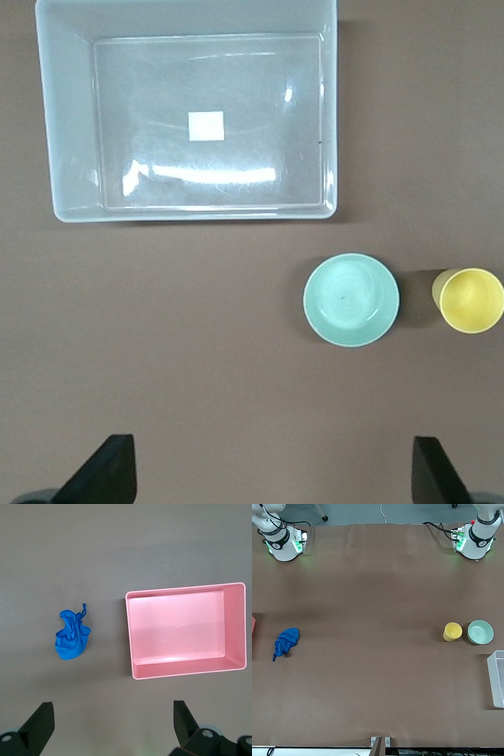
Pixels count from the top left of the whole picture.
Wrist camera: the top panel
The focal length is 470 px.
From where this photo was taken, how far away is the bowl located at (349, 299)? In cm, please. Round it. around 63cm
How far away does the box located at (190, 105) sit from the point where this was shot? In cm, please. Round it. around 60cm
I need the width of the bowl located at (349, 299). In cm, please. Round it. around 12cm
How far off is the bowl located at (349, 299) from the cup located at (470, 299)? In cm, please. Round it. around 15cm
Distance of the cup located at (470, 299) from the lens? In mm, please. around 600mm
